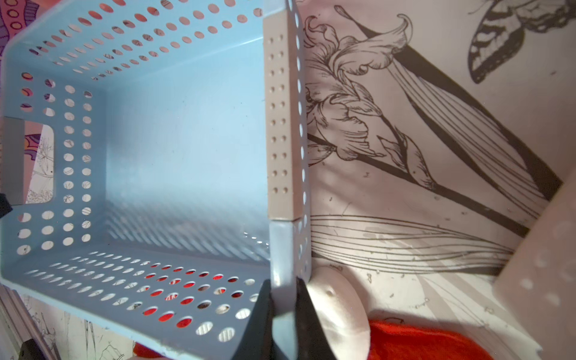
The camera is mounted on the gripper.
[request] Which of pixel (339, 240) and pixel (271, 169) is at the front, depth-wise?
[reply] pixel (271, 169)
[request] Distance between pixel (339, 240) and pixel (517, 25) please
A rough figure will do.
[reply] 6 inches
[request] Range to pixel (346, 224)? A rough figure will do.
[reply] 6 inches
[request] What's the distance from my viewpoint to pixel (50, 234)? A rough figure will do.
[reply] 8 inches
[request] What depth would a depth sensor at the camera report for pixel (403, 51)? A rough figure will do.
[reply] 5 inches
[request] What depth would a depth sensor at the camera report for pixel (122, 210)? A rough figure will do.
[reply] 9 inches
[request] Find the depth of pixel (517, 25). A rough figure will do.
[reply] 5 inches
